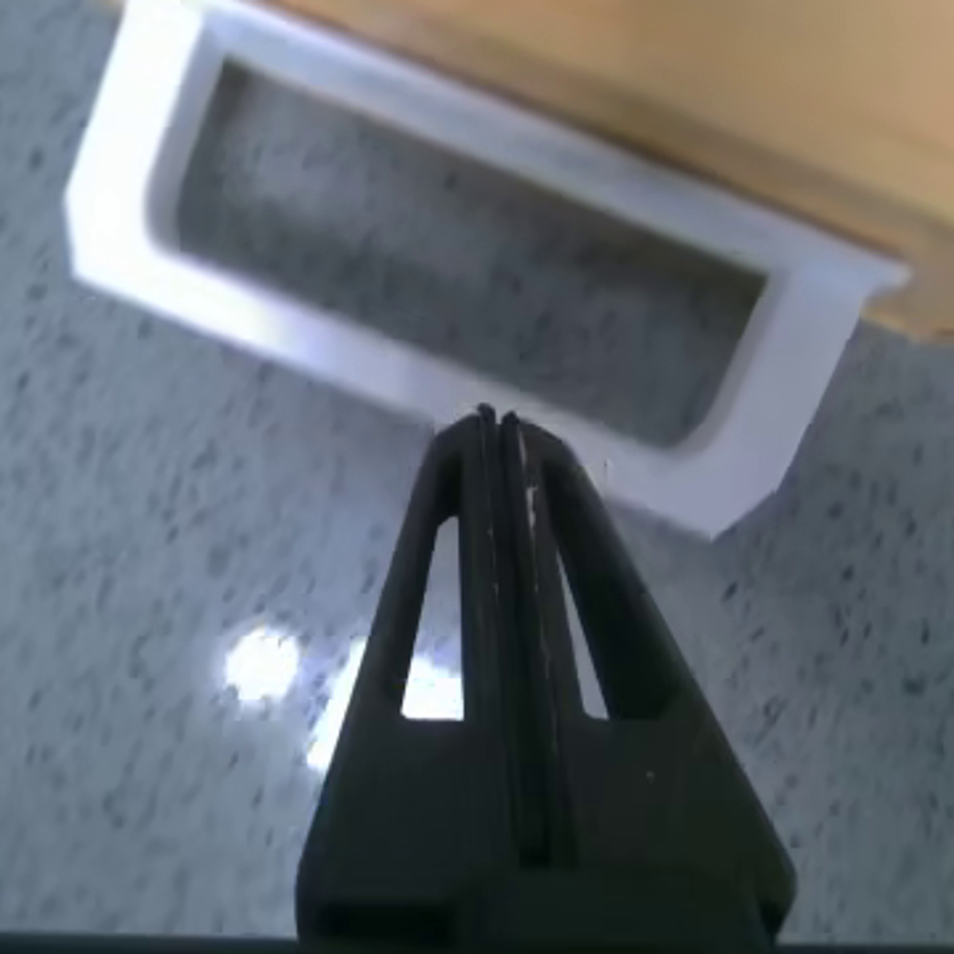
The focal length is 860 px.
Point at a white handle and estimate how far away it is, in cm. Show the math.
Pixel: (703, 480)
Edges: (92, 112), (817, 404)
Span in the image = √((817 - 92)² + (404 - 112)²) = 782 px
Actual span ≈ 14.4 cm
Distance = focal length · actual span / span in the image = 860 · 14.4 / 782 = 15.8 cm
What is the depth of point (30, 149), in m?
0.203
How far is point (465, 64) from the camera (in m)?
0.132
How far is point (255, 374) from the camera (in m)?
0.206
